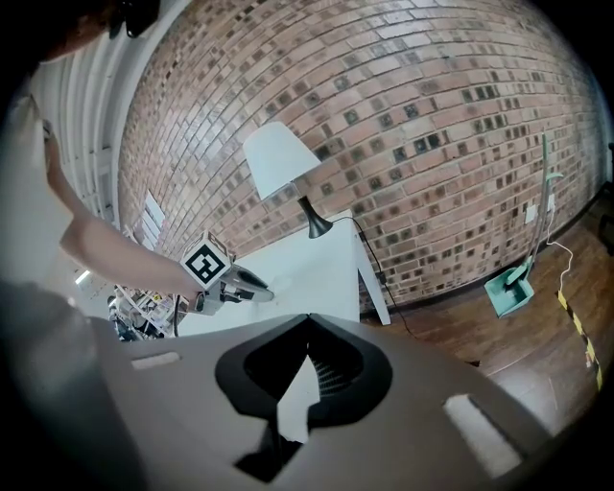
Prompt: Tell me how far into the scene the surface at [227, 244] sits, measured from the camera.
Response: around 82.2 centimeters

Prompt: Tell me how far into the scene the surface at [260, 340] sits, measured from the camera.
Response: around 6.5 centimeters

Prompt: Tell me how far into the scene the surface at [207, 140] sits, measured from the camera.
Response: around 50.0 centimeters

